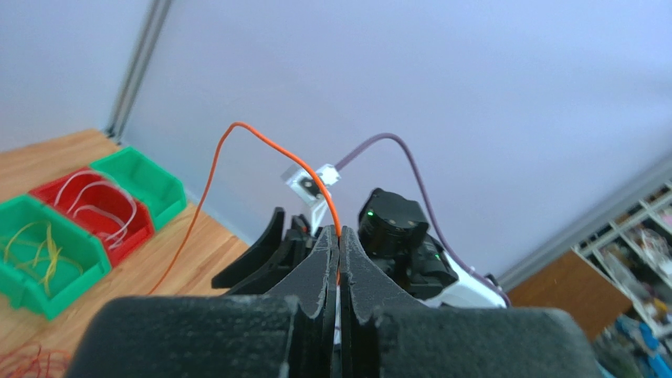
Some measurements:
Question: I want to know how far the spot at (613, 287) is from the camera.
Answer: 2.18 m

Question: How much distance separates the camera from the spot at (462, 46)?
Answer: 0.66 m

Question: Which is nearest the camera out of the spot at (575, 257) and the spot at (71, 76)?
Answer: the spot at (71, 76)

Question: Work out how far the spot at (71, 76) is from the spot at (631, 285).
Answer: 5.03 m

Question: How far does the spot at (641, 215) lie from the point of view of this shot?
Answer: 4.05 m

